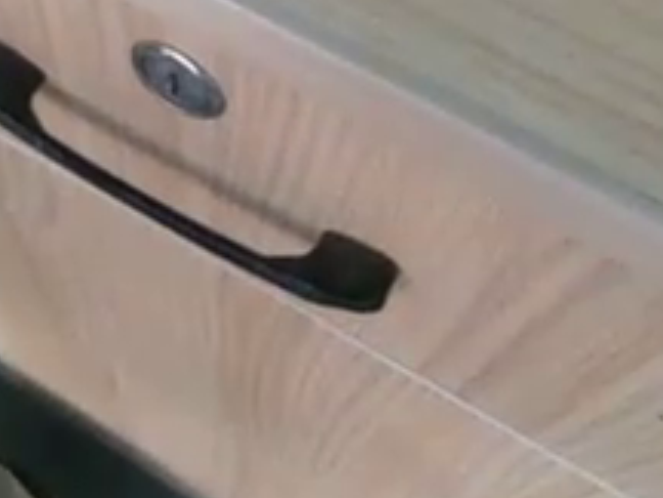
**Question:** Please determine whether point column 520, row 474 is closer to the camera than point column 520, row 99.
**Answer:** No

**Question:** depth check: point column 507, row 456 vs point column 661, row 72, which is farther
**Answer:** point column 507, row 456

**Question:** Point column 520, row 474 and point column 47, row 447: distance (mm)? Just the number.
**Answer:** 814

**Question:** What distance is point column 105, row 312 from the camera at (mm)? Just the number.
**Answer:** 426

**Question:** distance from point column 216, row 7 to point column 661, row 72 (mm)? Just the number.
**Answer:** 83

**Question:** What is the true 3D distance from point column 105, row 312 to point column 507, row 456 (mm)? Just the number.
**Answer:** 191

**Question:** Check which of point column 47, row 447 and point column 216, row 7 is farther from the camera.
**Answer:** point column 47, row 447

